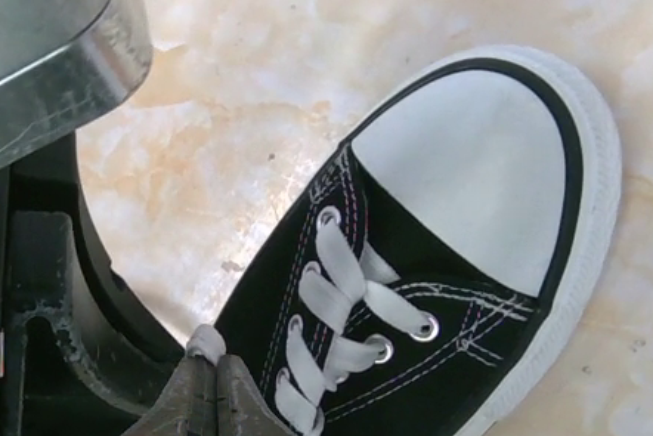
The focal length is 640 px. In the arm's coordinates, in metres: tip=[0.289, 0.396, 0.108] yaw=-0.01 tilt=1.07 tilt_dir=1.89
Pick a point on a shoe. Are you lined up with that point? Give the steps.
Shoe: at (399, 318)
Spot straight below the gripper: (215, 370)
Error right in the image ≈ 0.030 m
Error up in the image ≈ 0.013 m
Image right, in the arm's axes = (cos(yaw), sin(yaw)) = (cos(-0.01), sin(-0.01)) = (1.000, -0.010)
Image up, in the arm's axes = (-sin(yaw), cos(yaw)) = (0.010, 1.000)
Move = error right × image right + error up × image up = 0.030 × (1.000, -0.010) + 0.013 × (0.010, 1.000) = (0.030, 0.013) m
Target = tip + move = (0.289, 0.396) + (0.030, 0.013) = (0.319, 0.409) m
Length of the move = √(0.030² + 0.013²) = 0.033 m
Lined up (within 0.02 m)? 0.033 ≥ 0.02, so no
